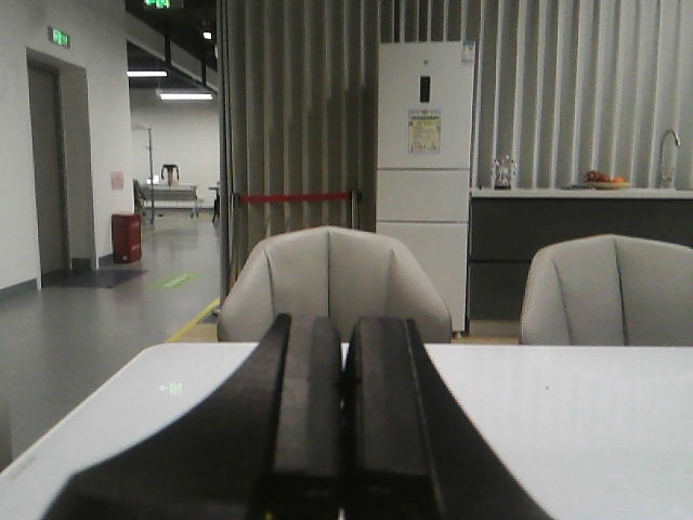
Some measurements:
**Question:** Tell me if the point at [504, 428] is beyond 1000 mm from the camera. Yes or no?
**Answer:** no

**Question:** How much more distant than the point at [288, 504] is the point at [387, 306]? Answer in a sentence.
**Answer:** The distance from the camera to the point at [387, 306] exceeds that to the point at [288, 504] by 1094 mm.

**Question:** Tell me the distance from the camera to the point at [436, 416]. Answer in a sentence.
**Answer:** The estimated depth of the point at [436, 416] from the camera is 83 mm.

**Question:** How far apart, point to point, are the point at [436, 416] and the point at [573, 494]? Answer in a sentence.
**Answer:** Measured point to point, the point at [436, 416] and the point at [573, 494] are 495 mm apart.

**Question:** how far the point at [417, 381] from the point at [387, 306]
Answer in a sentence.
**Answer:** A string stretched from the point at [417, 381] to the point at [387, 306] would measure 1083 mm.

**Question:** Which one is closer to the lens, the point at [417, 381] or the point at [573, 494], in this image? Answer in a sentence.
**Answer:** For the point at [417, 381] versus the point at [573, 494], closer to the camera is the point at [417, 381].

